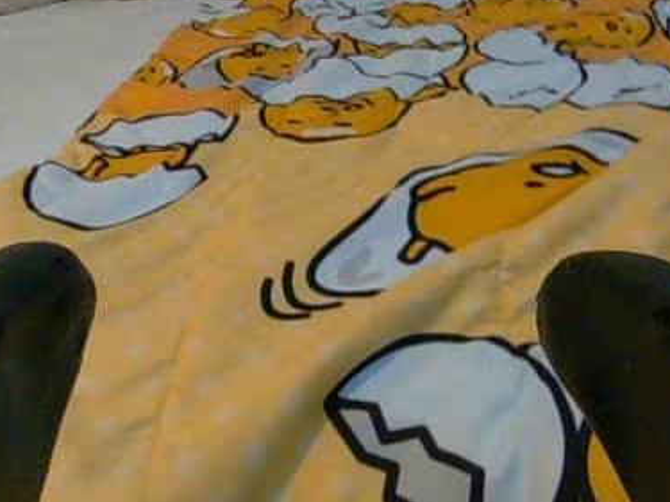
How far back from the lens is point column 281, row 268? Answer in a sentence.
That's 16.2 inches.
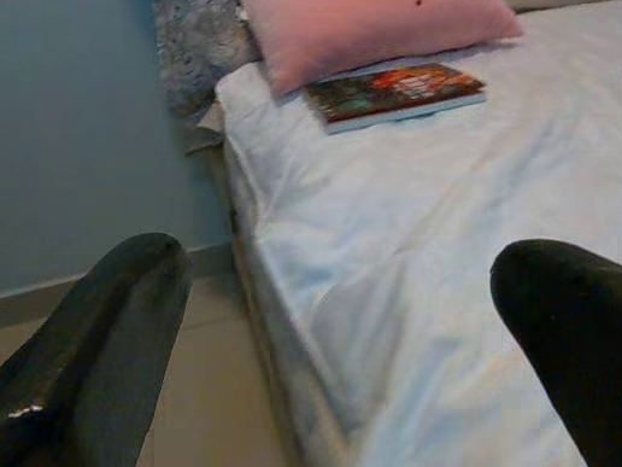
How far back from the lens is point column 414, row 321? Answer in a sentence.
That's 12.4 inches.
